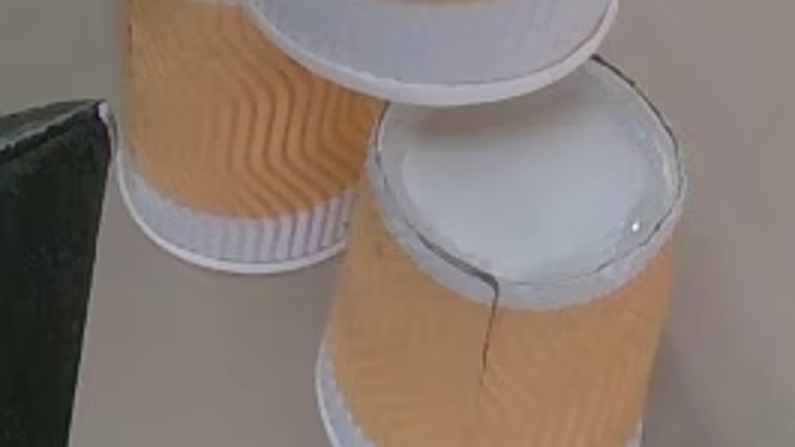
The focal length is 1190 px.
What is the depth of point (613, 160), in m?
0.20
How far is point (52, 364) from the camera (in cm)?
8.3
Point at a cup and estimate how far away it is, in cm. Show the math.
Pixel: (484, 364)
Endpoints: (343, 269), (657, 333)
Span in the image = √((657 − 343)² + (333 − 269)²) = 320 px
Actual span ≈ 5.8 cm
Depth = focal length × actual span / span in the image = 1190 × 5.8 / 320 = 21.6 cm
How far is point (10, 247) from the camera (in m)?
0.07
